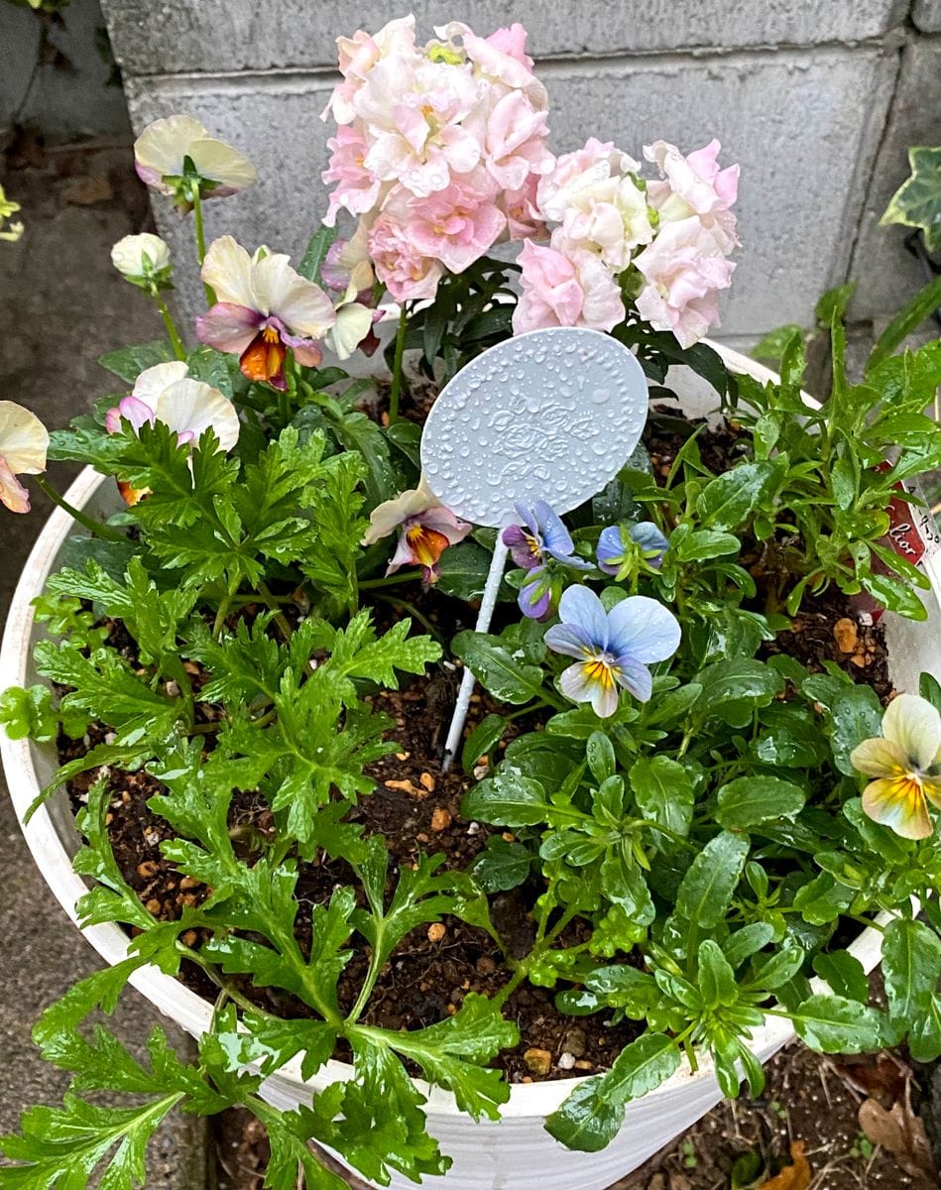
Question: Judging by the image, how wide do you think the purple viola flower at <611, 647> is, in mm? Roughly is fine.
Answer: 37 mm

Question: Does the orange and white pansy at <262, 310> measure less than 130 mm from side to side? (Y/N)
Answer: Y

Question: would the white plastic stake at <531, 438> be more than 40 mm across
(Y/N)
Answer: Y

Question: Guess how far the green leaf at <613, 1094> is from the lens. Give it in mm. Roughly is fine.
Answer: 497 mm

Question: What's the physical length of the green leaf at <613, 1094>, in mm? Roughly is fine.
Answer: 44 mm

